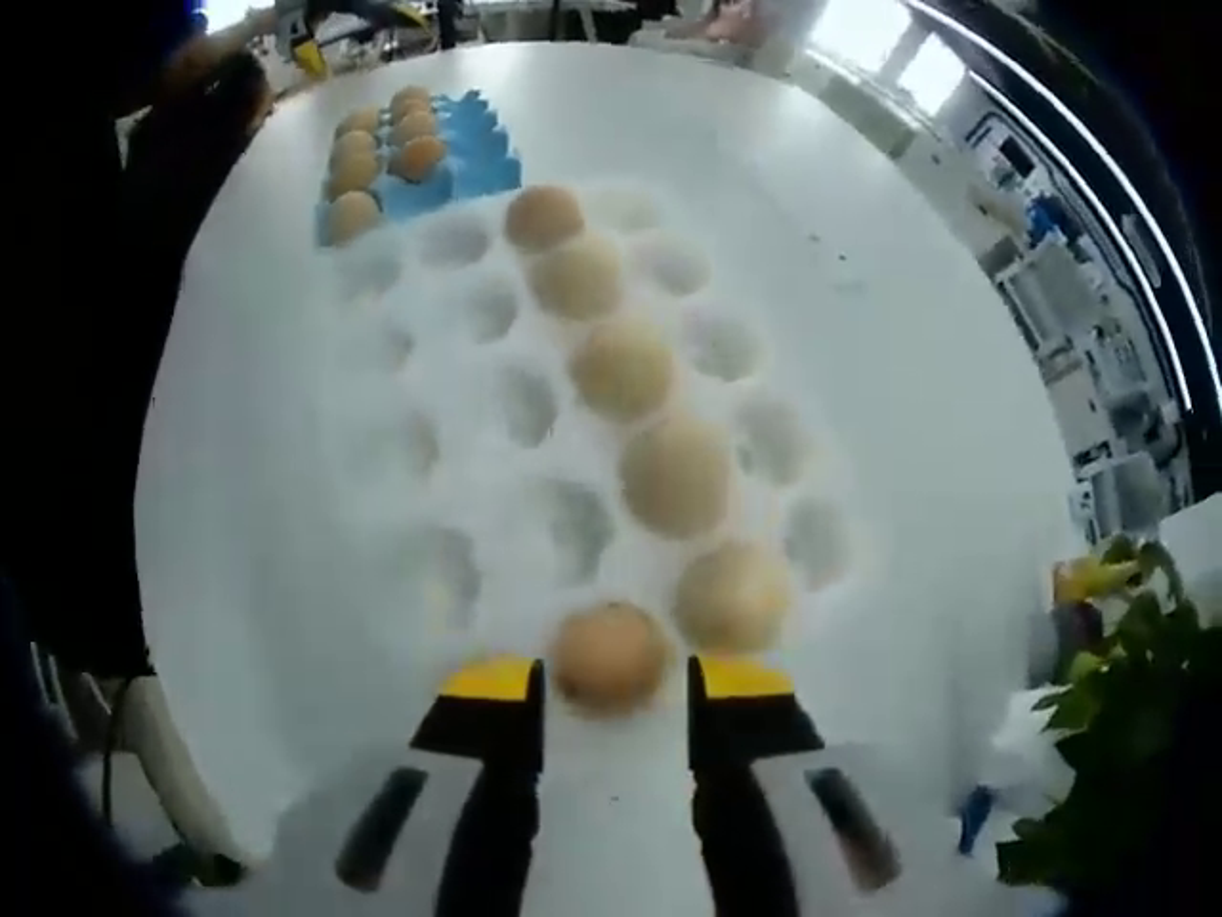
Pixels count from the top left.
<question>Would the tan egg @ 676,463 go between two walls 10 centimetres apart? Answer yes or no.</question>
<answer>yes</answer>
<question>Depth of the tan egg @ 676,463 from the viewer (cm)?</question>
<answer>14.7</answer>
<question>So how far away from us is the blue egg tray @ 482,167 in this picture (cm)?</question>
<answer>20.9</answer>
